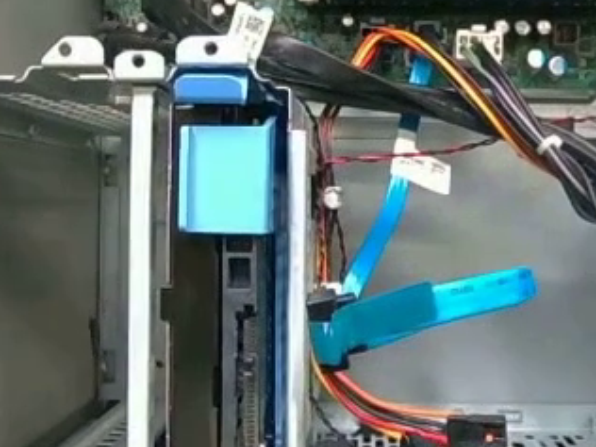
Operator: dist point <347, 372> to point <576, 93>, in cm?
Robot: 16.0
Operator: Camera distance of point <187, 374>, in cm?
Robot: 19.0
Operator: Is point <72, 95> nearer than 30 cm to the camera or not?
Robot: yep
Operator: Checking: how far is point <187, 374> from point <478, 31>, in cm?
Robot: 18.3
